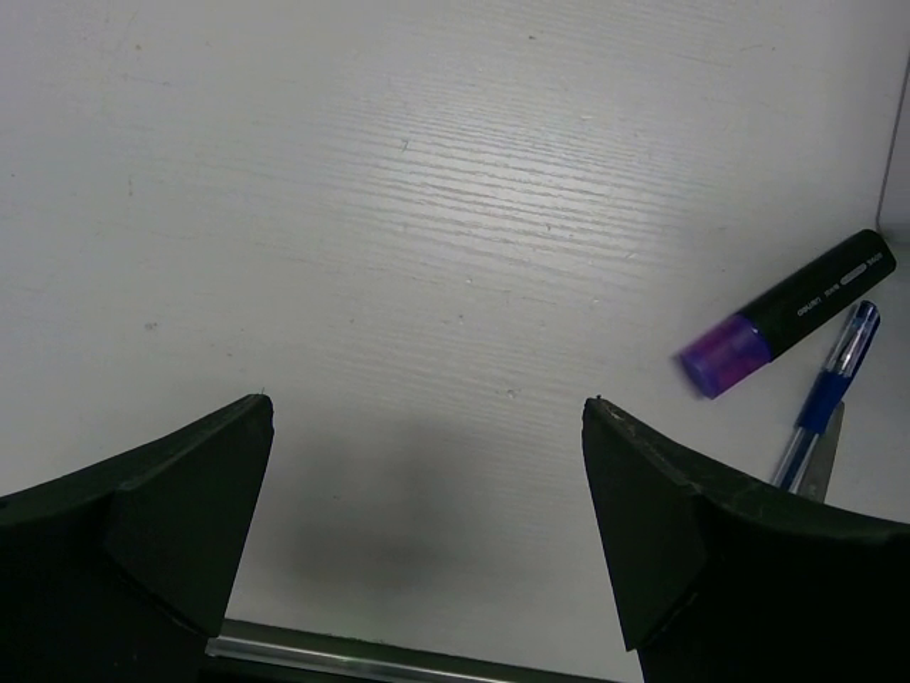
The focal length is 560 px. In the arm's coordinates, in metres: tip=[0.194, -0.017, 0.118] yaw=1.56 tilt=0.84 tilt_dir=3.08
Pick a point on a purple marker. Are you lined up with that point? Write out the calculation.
Purple marker: pixel (785, 315)
Spot straight below the gripper: (421, 371)
Offset right in the picture ≈ 0.162 m
Offset up in the picture ≈ 0.025 m
Picture right, in the arm's axes = (cos(yaw), sin(yaw)) = (cos(1.56), sin(1.56)) = (0.011, 1.000)
Picture up, in the arm's axes = (-sin(yaw), cos(yaw)) = (-1.000, 0.011)
Move = offset right × picture right + offset up × picture up = 0.162 × (0.011, 1.000) + 0.025 × (-1.000, 0.011) = (-0.023, 0.162) m
Goal = tip + move = (0.194, -0.017) + (-0.023, 0.162) = (0.171, 0.145) m
Distance to move = √((-0.023)² + 0.162²) = 0.164 m
Lined up (within 0.02 m)? 0.164 ≥ 0.02, so no
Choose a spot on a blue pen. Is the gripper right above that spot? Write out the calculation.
Blue pen: pixel (828, 397)
Spot straight below the gripper: (421, 371)
Offset right in the picture ≈ 0.189 m
Offset up in the picture ≈ -0.013 m
Picture right, in the arm's axes = (cos(yaw), sin(yaw)) = (cos(1.56), sin(1.56)) = (0.011, 1.000)
Picture up, in the arm's axes = (-sin(yaw), cos(yaw)) = (-1.000, 0.011)
Move = offset right × picture right + offset up × picture up = 0.189 × (0.011, 1.000) + (-0.013) × (-1.000, 0.011) = (0.015, 0.189) m
Goal = tip + move = (0.194, -0.017) + (0.015, 0.189) = (0.209, 0.172) m
Distance to move = √(0.015² + 0.189²) = 0.190 m
Lined up (within 0.02 m)? 0.190 ≥ 0.02, so no
